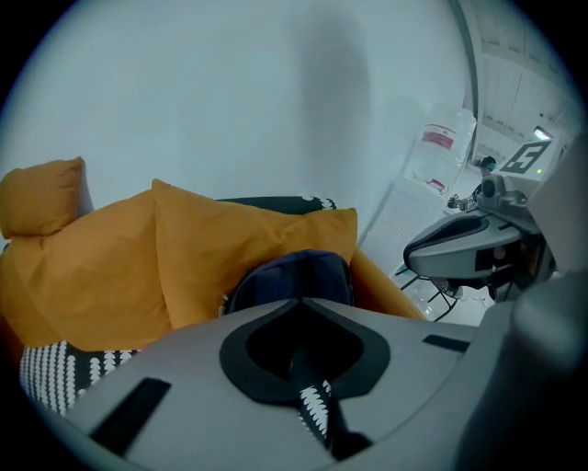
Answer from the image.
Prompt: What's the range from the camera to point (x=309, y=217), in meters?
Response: 0.339 m.

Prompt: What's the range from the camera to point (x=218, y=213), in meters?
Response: 0.200 m.

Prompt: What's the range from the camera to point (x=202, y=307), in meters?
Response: 0.176 m.

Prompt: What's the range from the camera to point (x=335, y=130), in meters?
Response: 0.366 m.

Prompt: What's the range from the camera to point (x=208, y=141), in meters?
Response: 0.249 m.

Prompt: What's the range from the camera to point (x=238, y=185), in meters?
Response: 0.347 m.

